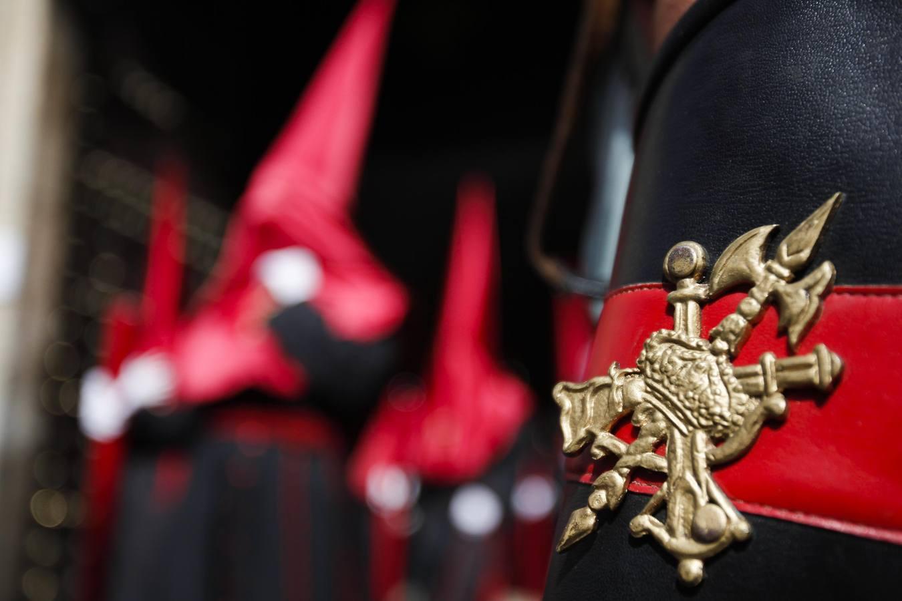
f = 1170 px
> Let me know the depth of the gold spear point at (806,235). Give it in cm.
The range from the camera to the gold spear point at (806,235) is 28.9 centimeters.
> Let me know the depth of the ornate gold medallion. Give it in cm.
The range from the camera to the ornate gold medallion is 29.6 centimeters.
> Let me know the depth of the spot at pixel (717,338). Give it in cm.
The range from the camera to the spot at pixel (717,338) is 29.6 centimeters.
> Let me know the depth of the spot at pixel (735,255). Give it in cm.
The range from the camera to the spot at pixel (735,255) is 29.6 centimeters.
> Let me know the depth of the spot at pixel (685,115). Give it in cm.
The range from the camera to the spot at pixel (685,115) is 31.4 centimeters.
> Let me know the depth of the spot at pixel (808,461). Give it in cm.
The range from the camera to the spot at pixel (808,461) is 28.3 centimeters.
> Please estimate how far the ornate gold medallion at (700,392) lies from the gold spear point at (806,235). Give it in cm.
As the crow flies, the ornate gold medallion at (700,392) to the gold spear point at (806,235) is 4.7 centimeters.
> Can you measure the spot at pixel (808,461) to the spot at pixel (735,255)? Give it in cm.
As the crow flies, the spot at pixel (808,461) to the spot at pixel (735,255) is 5.4 centimeters.
